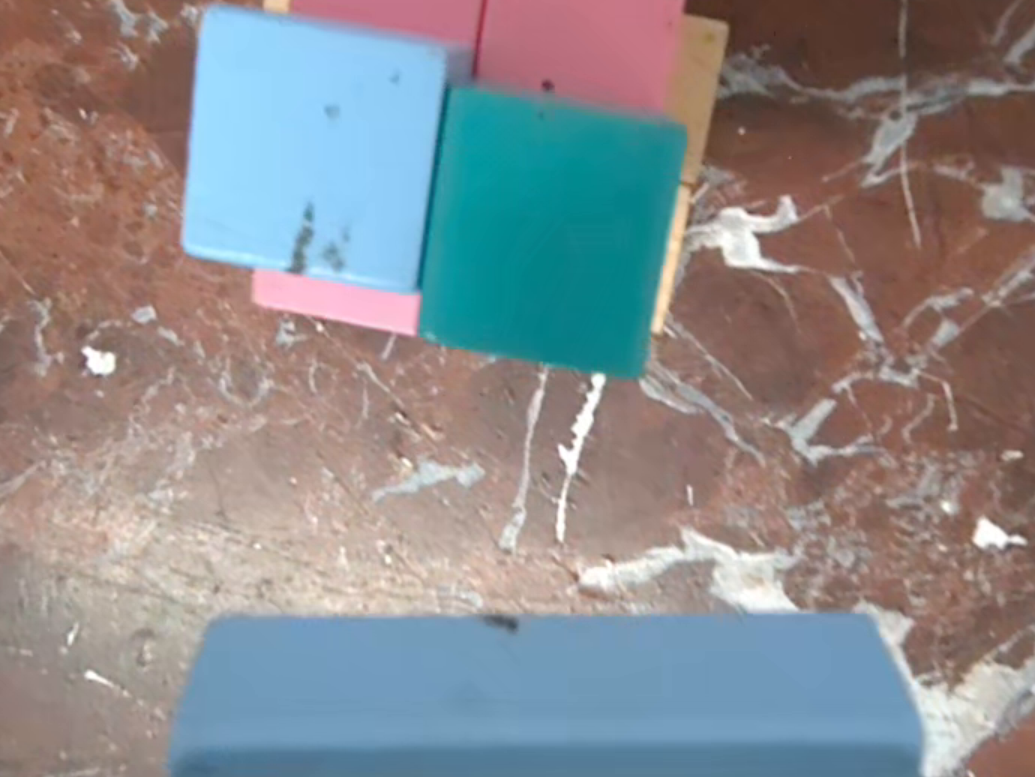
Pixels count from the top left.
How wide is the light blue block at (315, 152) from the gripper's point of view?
~3.0 centimeters.
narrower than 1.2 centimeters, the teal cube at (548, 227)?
No.
